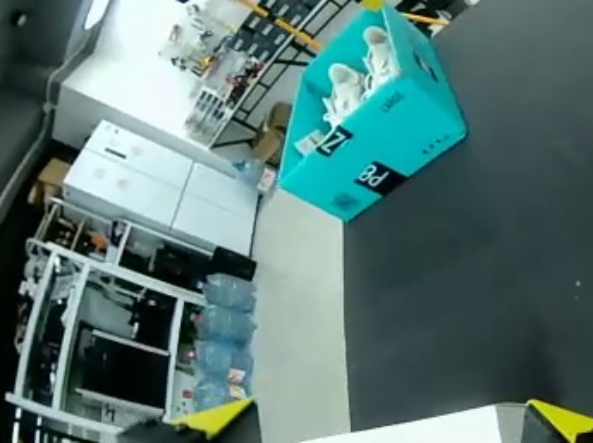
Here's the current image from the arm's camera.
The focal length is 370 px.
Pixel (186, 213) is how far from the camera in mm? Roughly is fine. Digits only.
3153

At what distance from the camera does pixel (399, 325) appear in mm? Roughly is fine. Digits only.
467

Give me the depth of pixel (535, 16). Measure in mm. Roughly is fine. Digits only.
470

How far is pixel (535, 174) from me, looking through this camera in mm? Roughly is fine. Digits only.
370

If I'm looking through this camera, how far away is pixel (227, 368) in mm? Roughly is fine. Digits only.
2437

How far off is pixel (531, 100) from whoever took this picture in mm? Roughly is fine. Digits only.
415

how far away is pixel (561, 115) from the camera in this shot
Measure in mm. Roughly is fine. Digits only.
363

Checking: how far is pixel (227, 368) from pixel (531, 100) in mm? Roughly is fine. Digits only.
2506

